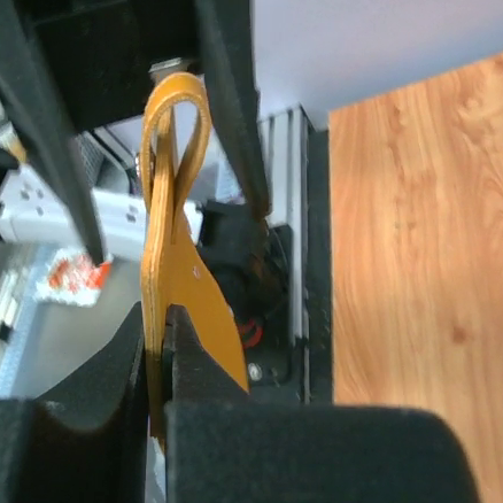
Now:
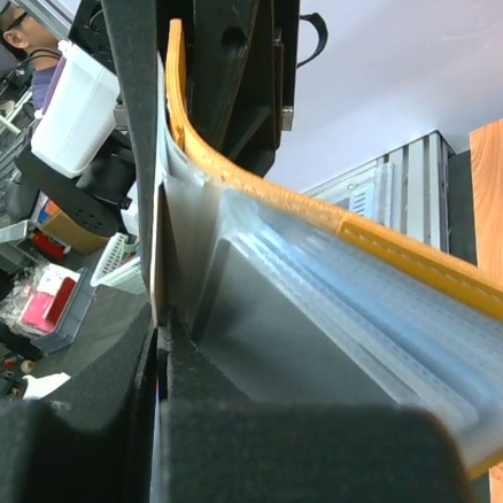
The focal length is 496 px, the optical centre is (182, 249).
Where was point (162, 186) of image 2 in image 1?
moved
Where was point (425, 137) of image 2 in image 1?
[290, 111]
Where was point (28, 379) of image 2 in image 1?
out of view
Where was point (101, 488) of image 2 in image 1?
on the gripper
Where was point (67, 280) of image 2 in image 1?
out of view
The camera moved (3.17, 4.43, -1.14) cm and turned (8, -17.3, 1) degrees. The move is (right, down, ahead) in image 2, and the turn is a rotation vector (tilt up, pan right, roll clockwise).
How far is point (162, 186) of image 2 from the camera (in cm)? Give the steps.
Match in image 1: it moved, so can't triangulate
Depth ≈ 13.5 cm
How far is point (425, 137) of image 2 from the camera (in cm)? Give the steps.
Match in image 1: (290, 111)
Lens distortion: small
Without the rotation = (290, 111) rotated by (-8, 17.3, -1) degrees = (455, 168)
Parallax in y = 168 - 137 = 31 px
Pixels from centre = 168 - 249 = -81 px
Depth = (focal length · move down - pixels from centre · move ahead) / parallax = (496 · 4.43 - (-81) · (-1.14)) / 31 = (2197.28 - 92.34) / 31 = 2104.94 / 31 = 67.9 cm
